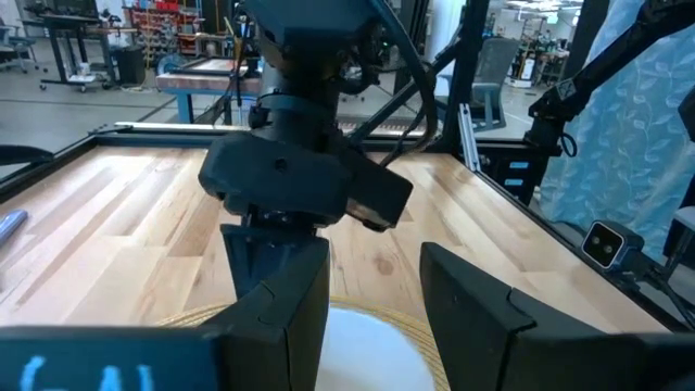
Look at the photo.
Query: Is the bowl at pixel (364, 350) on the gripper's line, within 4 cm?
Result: No
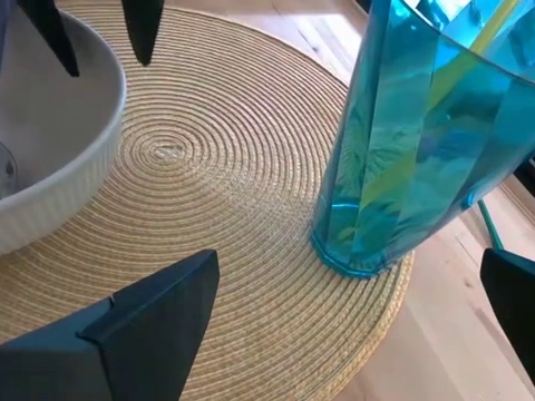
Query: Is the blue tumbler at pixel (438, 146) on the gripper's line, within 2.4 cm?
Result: No
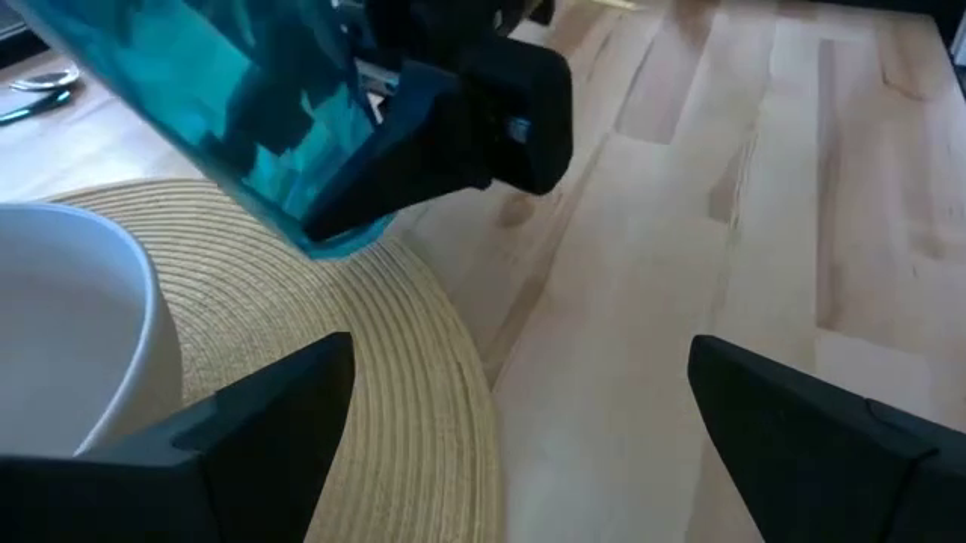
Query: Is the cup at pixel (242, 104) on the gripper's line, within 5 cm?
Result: No
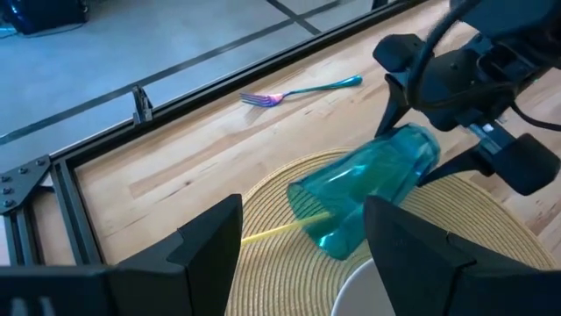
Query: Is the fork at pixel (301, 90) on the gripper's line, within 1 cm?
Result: No
